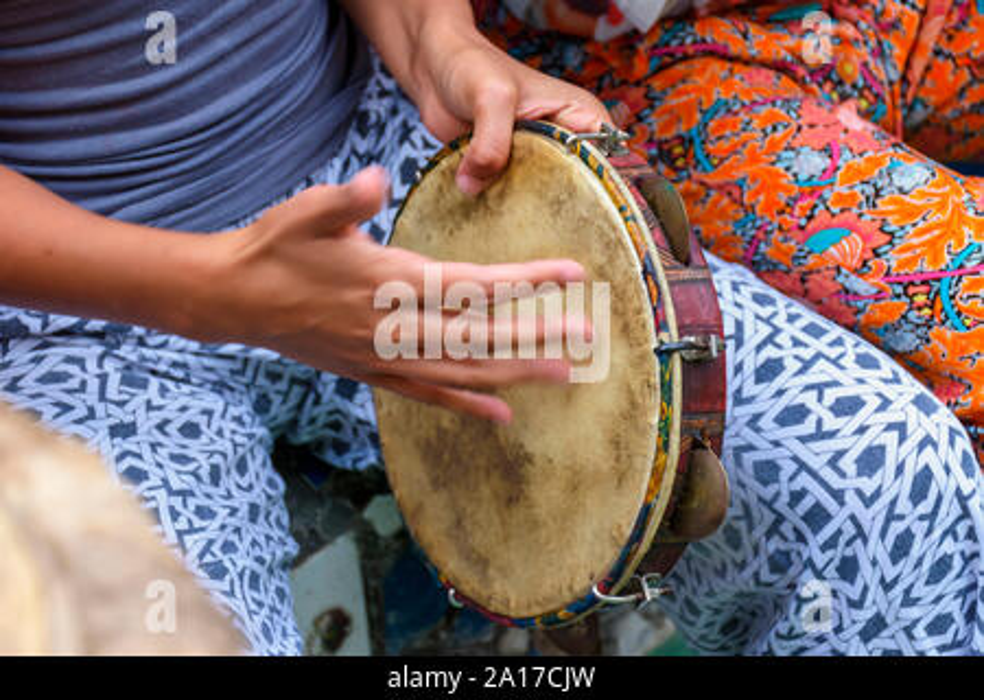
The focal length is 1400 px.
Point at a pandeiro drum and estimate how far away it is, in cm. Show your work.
Pixel: (574, 438)
Edge pixels: (552, 626), (587, 136)
Span in pixels = √((587 − 552)² + (626 − 136)²) = 491 px
Actual span ≈ 25.0 cm
Depth = focal length × actual span ÷ span in pixels = 1400 × 25.0 ÷ 491 = 71.3 cm
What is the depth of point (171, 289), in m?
0.662
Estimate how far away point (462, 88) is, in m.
0.787
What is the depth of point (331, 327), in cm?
67.0
